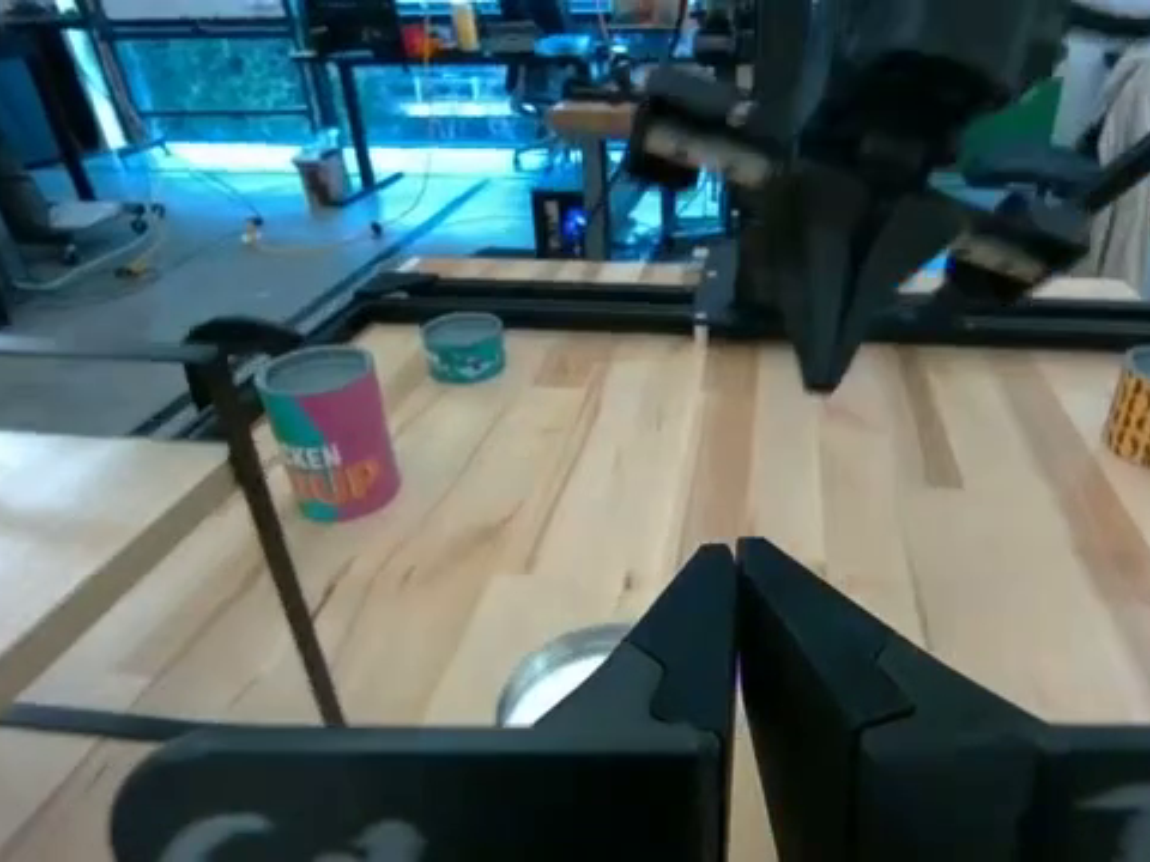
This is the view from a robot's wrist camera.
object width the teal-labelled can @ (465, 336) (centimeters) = 6
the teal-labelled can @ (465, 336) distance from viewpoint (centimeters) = 61
